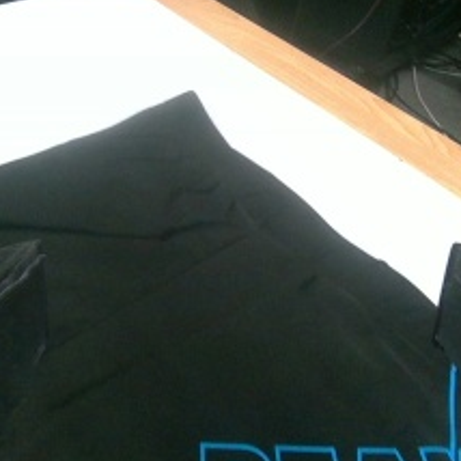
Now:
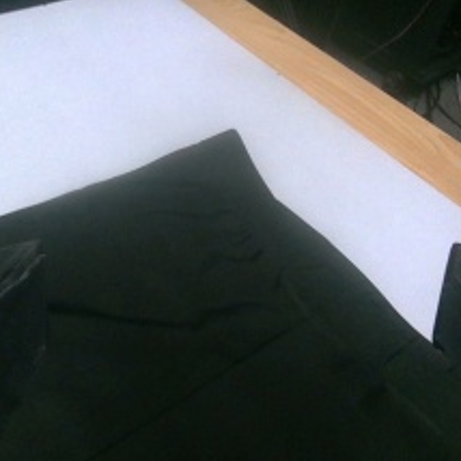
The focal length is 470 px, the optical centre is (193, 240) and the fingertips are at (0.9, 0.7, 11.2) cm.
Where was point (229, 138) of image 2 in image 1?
[188, 99]
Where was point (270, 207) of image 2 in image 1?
[226, 153]
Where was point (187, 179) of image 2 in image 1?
[154, 132]
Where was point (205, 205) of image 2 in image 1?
[170, 152]
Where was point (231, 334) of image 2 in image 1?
[194, 243]
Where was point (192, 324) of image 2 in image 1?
[162, 237]
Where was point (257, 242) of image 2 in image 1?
[215, 178]
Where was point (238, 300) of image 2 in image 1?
[199, 220]
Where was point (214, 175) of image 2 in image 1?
[176, 128]
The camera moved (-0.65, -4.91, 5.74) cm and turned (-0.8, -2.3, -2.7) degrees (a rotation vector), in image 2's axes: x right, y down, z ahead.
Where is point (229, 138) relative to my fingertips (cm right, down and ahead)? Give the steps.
Match in image 1: (188, 99)
Lens distortion: small
With the camera's turn undone = (188, 99) rotated by (0.8, 2.3, 2.7) degrees = (214, 92)
Disparity in y = 92 - 138 = -46 px
Pixels from centre = 92 - 240 = -148 px
Depth = (focal length * move down - pixels from centre * move ahead) / disparity = (470 * (-4.91) - (-148) * 5.74) / (-46) = (-2307.7 - (-849.52)) / (-46) = -1458.18 / (-46) = 31.7 cm
Right of the camera = (x - centre x) * depth / focal length = (229 - 193) * 31.7 / 470 = 2.4 cm
Down from the camera = (y - centre y) * depth / focal length = (138 - 240) * 31.7 / 470 = -6.9 cm
Offset = (right, down, depth) - fingertips = (2.4, -6.9, 31.7) - (0.9, 0.7, 11.2) = (1.5, -7.6, 20.5) cm
Would closing now pinch that exact spot? no
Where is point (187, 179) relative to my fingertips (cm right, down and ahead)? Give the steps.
Match in image 1: (154, 132)
Lens distortion: small
With the camera's turn undone = (154, 132) rotated by (0.8, 2.3, 2.7) degrees = (178, 124)
Disparity in y = 124 - 179 = -55 px
Pixels from centre = 124 - 240 = -116 px
Depth = (focal length * move down - pixels from centre * move ahead) / disparity = (470 * (-4.91) - (-116) * 5.74) / (-55) = (-2307.7 - (-665.84)) / (-55) = -1641.86 / (-55) = 29.9 cm
Right of the camera = (x - centre x) * depth / focal length = (187 - 193) * 29.9 / 470 = -0.4 cm
Down from the camera = (y - centre y) * depth / focal length = (179 - 240) * 29.9 / 470 = -3.9 cm
Offset = (right, down, depth) - fingertips = (-0.4, -3.9, 29.9) - (0.9, 0.7, 11.2) = (-1.3, -4.6, 18.7) cm
Would closing now pinch that exact spot? no
